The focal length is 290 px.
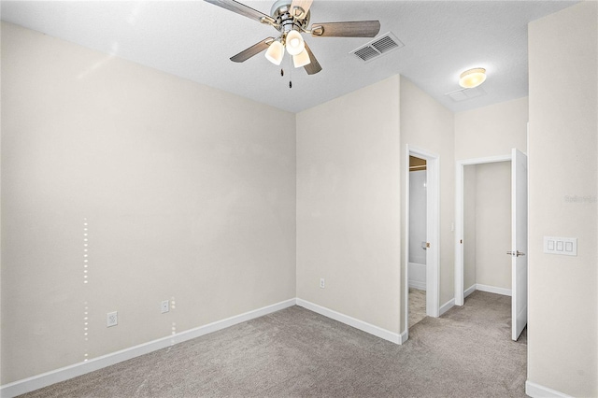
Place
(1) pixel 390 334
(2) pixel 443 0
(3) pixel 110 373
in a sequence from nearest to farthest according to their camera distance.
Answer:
(2) pixel 443 0 → (3) pixel 110 373 → (1) pixel 390 334

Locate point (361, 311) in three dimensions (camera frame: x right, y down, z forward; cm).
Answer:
(72, 131, 335)

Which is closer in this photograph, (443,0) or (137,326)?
(443,0)

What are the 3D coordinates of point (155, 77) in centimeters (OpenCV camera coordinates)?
(-144, -122, 290)

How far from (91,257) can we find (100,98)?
1.40 metres

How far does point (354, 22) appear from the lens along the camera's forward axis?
166 centimetres

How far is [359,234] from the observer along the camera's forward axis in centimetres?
342

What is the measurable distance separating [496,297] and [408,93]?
11.2 ft

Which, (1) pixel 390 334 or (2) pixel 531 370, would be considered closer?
(2) pixel 531 370

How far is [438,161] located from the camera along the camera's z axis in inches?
147

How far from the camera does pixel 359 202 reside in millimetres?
3426

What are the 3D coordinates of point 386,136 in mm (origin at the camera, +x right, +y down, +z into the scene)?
(945, -672, 3123)

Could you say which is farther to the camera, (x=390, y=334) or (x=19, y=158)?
(x=390, y=334)

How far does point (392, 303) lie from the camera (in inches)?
119

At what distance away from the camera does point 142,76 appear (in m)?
2.81

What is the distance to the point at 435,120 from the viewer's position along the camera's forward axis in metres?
3.71

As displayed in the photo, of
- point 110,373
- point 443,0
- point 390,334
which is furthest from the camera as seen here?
point 390,334

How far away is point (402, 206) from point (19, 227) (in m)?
3.34

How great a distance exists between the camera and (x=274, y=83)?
3.24 meters

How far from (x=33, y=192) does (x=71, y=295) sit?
884mm

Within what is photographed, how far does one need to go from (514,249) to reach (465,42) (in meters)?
2.11

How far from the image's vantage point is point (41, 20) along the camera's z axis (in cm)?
215

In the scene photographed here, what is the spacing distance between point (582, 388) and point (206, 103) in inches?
157
